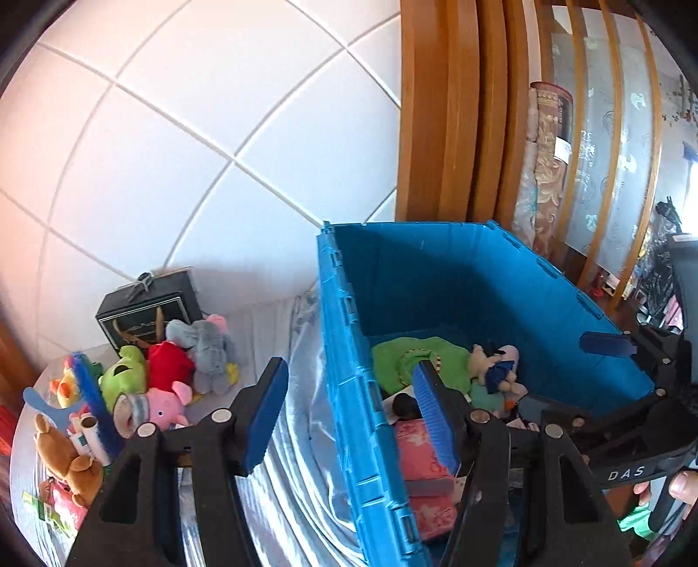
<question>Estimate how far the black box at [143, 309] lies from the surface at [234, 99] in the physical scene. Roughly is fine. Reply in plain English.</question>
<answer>Roughly 51 cm.</answer>
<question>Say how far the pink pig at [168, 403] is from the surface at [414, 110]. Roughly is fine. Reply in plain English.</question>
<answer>That's roughly 81 cm.</answer>
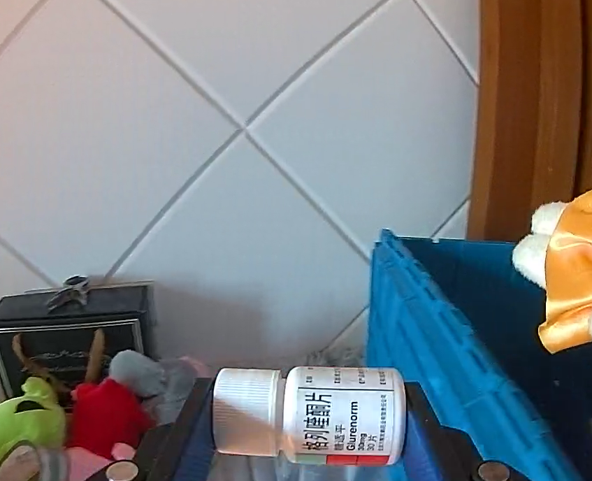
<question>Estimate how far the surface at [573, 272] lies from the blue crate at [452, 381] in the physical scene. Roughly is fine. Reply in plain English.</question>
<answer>Roughly 18 cm.</answer>
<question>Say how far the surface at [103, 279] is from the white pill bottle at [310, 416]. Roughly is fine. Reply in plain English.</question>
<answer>That's roughly 63 cm.</answer>
